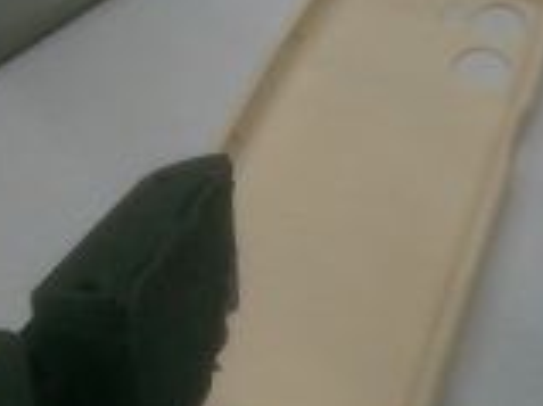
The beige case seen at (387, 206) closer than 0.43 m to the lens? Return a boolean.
true

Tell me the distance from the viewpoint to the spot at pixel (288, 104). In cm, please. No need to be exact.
I'd say 23 cm.

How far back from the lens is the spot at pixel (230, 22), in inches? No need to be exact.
The spot at pixel (230, 22) sits about 10 in away.

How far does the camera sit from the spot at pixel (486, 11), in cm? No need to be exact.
Somewhere near 24 cm.

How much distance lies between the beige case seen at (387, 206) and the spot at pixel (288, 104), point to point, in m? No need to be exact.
Approximately 0.05 m.

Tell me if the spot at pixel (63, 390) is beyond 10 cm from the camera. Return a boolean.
false

